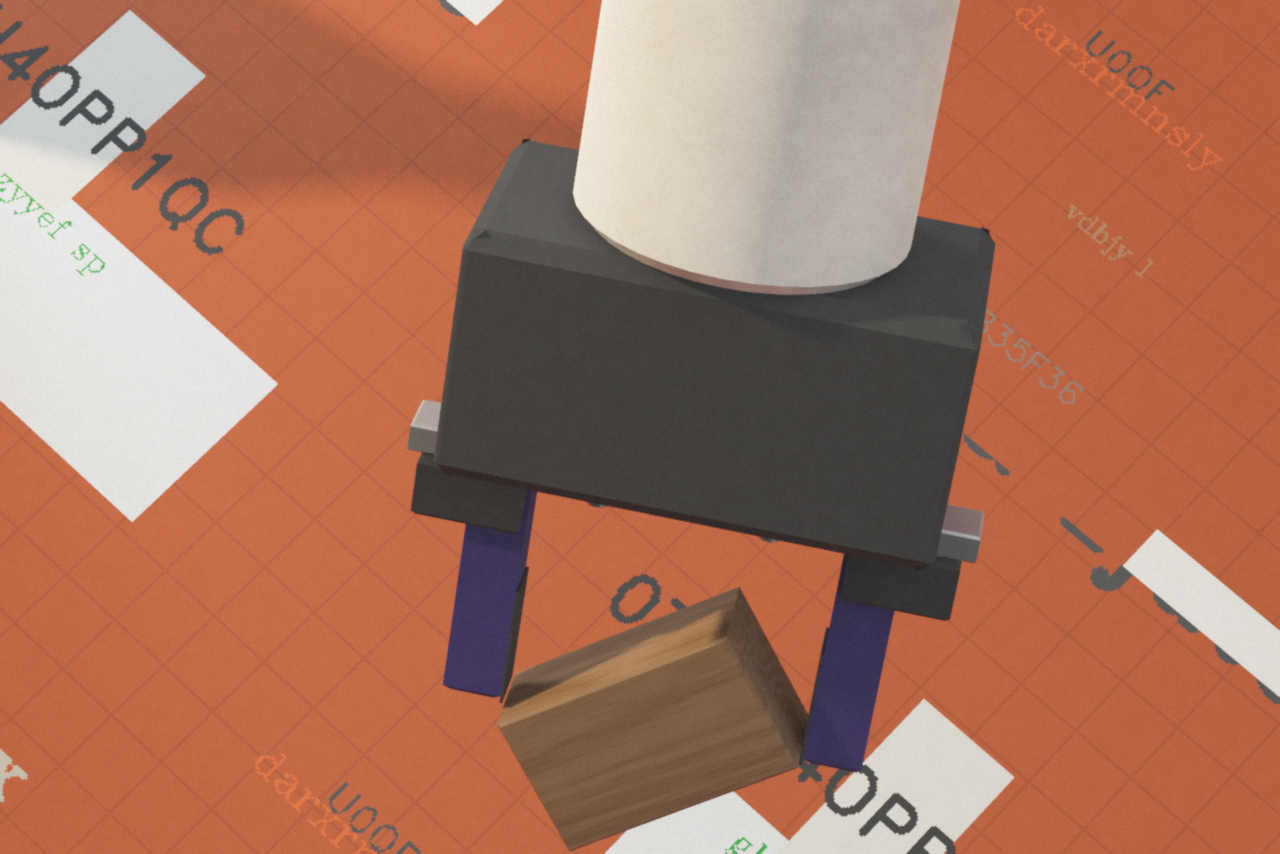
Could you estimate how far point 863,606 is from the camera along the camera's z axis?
687 mm

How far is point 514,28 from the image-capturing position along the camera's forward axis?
101.1 cm

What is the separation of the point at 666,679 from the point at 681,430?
0.065 m

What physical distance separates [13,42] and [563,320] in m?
0.412

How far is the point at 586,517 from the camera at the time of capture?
95.2 cm

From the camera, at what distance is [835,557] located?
0.947m

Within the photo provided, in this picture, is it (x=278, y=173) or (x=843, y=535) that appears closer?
(x=843, y=535)

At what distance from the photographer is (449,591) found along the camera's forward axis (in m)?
0.945

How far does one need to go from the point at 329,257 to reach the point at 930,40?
384 mm

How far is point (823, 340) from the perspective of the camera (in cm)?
64.1

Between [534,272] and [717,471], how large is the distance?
0.052 meters

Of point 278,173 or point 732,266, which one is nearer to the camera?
point 732,266

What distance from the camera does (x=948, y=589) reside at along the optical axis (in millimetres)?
680

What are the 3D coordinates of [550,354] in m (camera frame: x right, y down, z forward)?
(-0.017, -0.014, 0.650)

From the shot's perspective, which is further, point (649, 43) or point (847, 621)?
point (847, 621)

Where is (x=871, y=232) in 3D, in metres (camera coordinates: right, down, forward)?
(0.043, -0.036, 0.638)

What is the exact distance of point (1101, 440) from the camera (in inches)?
37.75
